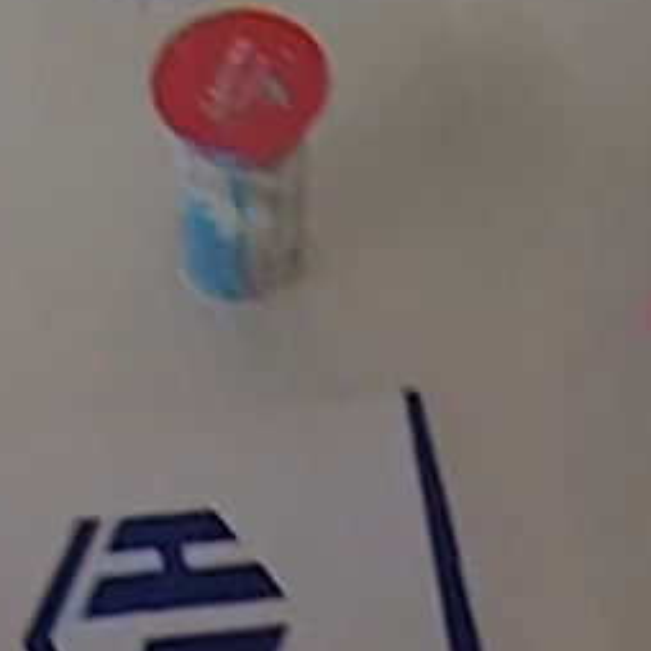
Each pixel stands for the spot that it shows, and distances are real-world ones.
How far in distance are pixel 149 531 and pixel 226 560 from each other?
0.031m

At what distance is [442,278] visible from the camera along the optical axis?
631 millimetres

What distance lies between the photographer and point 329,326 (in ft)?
2.136

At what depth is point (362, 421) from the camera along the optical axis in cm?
62.3

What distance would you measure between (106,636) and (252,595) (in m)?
0.056

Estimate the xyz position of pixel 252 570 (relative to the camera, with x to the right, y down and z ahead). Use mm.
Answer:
(-27, 92, 581)

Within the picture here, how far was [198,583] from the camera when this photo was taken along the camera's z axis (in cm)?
57.7

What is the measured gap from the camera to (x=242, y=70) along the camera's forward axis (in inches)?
21.54

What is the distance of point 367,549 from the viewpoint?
1.895ft

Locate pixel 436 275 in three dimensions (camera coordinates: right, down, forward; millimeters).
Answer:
(45, -20, 632)

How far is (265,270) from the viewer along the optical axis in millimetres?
619

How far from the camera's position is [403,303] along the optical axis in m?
0.639

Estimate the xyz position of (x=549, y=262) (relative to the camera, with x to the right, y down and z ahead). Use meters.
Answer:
(0.087, -0.024, 0.612)

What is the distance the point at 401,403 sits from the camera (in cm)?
61.5
